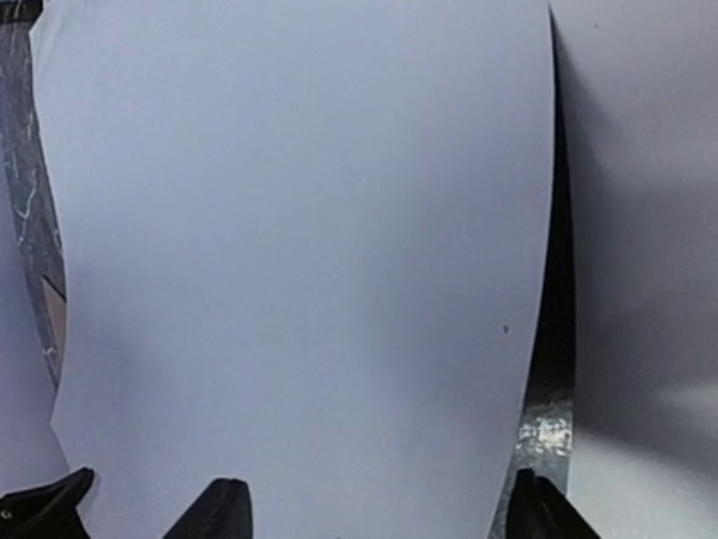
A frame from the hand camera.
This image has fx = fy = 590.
What is the glossy white sheet at pixel x=293, y=50's position relative to the fingertips, in the tool frame, in centimetres?
Answer:
2.4 to the left, 6.0 up and 9.5 forward
